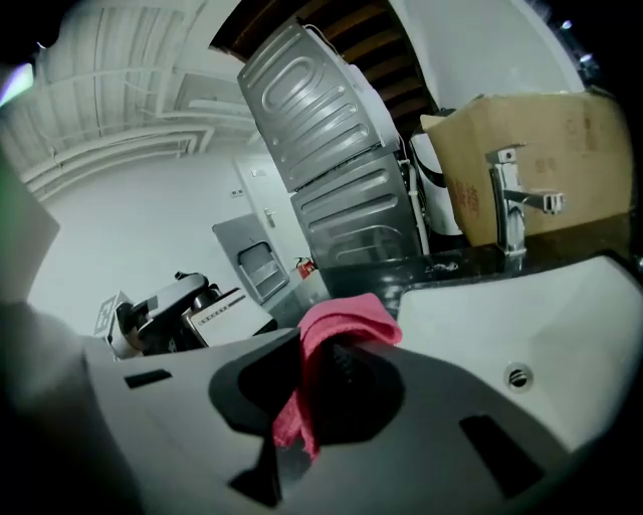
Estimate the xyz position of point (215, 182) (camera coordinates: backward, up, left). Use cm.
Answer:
(-178.1, 103.2, 135.5)

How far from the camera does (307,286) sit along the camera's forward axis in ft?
1.35

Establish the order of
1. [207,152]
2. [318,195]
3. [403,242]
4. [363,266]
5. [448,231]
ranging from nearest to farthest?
[363,266] < [403,242] < [318,195] < [448,231] < [207,152]

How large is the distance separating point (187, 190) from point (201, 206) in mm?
285

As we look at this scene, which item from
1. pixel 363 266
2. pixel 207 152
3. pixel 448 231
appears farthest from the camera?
pixel 207 152

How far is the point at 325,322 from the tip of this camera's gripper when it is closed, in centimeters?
2.4

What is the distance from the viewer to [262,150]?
2397mm

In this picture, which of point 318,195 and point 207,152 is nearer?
point 318,195

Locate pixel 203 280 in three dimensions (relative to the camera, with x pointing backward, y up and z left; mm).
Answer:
(-157, -28, 130)

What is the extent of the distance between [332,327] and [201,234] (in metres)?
2.07

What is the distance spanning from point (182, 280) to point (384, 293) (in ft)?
0.99

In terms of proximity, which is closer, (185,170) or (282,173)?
(282,173)

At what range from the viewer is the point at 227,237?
165.2cm

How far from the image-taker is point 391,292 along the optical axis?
247 millimetres

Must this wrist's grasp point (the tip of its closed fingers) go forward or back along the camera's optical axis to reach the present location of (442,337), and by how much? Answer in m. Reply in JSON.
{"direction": "forward", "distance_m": 0.033}

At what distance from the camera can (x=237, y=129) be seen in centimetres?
173.4

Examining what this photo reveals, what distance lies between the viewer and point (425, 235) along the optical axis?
48.7 cm

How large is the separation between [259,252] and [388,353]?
2.00 metres

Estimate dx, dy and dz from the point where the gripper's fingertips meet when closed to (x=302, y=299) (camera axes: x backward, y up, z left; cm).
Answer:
(-25.0, -4.9, 1.8)

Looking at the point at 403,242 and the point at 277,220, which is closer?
the point at 403,242

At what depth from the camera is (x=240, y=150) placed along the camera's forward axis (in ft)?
6.80

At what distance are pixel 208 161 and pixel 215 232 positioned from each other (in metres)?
1.15

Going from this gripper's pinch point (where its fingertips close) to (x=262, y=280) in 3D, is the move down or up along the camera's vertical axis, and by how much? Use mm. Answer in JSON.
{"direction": "down", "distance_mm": 245}

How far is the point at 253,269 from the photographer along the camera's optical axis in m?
1.82

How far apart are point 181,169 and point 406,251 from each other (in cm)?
250.7

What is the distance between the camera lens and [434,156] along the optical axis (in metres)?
0.74

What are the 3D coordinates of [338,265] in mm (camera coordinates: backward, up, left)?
(-742, -41, -123)
